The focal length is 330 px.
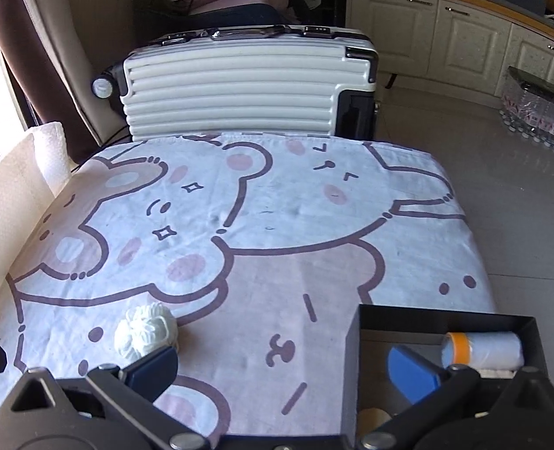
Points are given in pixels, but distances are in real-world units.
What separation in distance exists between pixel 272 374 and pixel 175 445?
0.264 m

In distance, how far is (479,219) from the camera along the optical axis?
2.276 feet

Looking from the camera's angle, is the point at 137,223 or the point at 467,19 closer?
the point at 137,223

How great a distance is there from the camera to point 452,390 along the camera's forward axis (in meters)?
0.066

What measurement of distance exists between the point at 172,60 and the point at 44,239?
1.248ft

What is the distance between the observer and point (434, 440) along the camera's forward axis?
47 mm

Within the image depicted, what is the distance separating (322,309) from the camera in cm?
34.2

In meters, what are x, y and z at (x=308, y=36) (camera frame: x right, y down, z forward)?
(0.054, -0.352, 0.533)

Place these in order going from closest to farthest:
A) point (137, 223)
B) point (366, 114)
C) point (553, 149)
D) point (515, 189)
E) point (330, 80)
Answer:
point (137, 223) < point (330, 80) < point (366, 114) < point (515, 189) < point (553, 149)

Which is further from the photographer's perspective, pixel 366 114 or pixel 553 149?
pixel 553 149

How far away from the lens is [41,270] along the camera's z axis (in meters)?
0.407

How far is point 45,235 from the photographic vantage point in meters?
0.463

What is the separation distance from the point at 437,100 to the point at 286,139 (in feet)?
3.258

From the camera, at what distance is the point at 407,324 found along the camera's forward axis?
0.915 feet

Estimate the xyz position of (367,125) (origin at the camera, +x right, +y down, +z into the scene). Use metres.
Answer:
(0.170, -0.192, 0.589)

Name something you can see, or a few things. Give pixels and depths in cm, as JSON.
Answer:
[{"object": "orange-capped roll", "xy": [483, 349], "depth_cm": 24.8}, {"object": "black box", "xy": [442, 321], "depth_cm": 26.8}]

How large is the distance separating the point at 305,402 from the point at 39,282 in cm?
41.2

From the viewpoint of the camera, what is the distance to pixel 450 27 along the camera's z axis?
1029 millimetres
